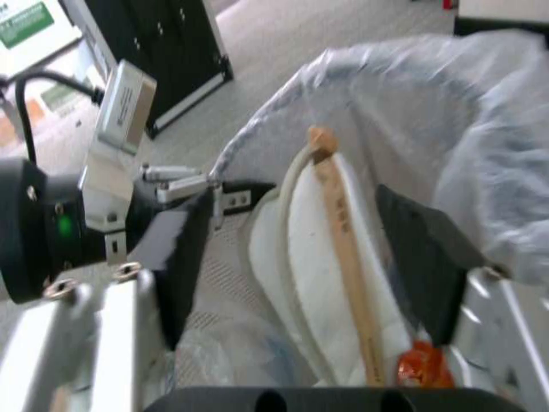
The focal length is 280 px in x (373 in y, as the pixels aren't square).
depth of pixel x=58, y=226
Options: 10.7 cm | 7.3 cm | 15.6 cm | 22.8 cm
15.6 cm
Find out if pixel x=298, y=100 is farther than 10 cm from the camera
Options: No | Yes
Yes
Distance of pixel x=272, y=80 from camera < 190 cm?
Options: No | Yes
Yes
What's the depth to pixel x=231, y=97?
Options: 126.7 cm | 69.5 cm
126.7 cm
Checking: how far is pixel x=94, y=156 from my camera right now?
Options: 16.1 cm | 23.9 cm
16.1 cm
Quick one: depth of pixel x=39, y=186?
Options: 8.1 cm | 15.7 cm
15.7 cm
